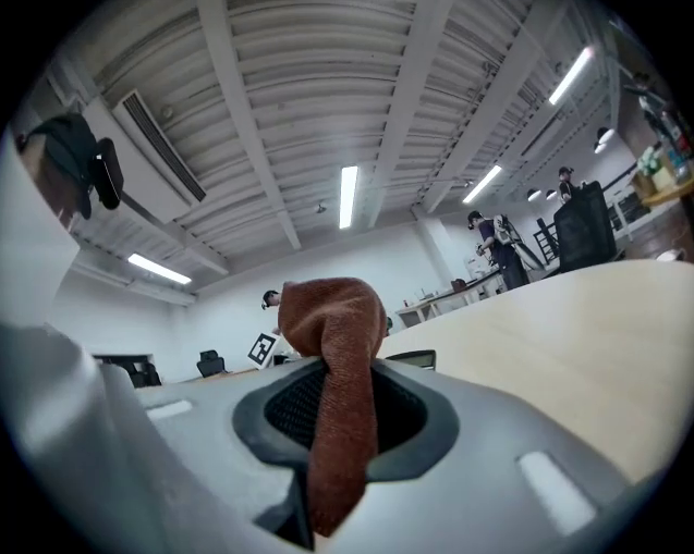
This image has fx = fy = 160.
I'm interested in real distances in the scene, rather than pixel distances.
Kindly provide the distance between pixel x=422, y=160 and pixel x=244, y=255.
around 14.2 feet
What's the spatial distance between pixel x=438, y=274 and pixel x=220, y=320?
around 17.3 feet
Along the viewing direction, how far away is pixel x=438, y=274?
around 12.2 feet
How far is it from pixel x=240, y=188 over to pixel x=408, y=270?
around 11.9 feet
